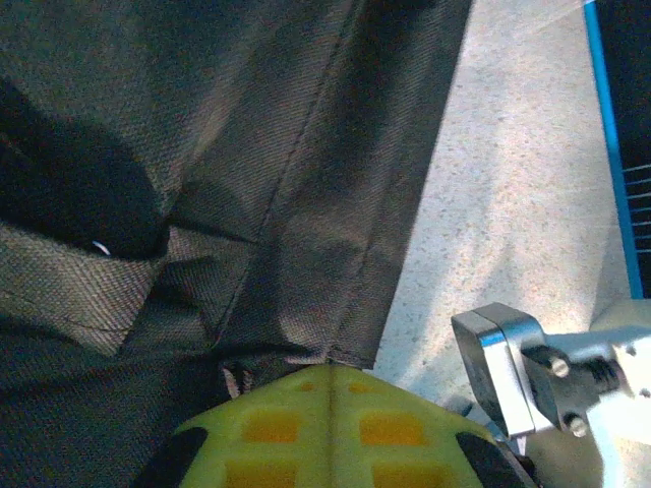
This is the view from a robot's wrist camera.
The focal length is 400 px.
**Question:** depth check: pixel (520, 429) vs pixel (633, 310), which is farther
**Answer:** Pixel (633, 310)

**Question:** I'm trying to tell which is farther from the camera, pixel (482, 161) or pixel (320, 417).
**Answer:** Pixel (482, 161)

**Question:** Along the optical axis, what's the offset from pixel (544, 408) to pixel (505, 286)? Roughly is fine. Don't use digits.
**Answer:** Eighteen centimetres

**Question:** Can you tell if pixel (529, 185) is more than 14 centimetres away from the camera?
**Answer:** Yes

**Question:** How far does pixel (482, 161) sit from pixel (529, 185)? Roughly is fine. Don't use digits.
**Answer:** Seven centimetres

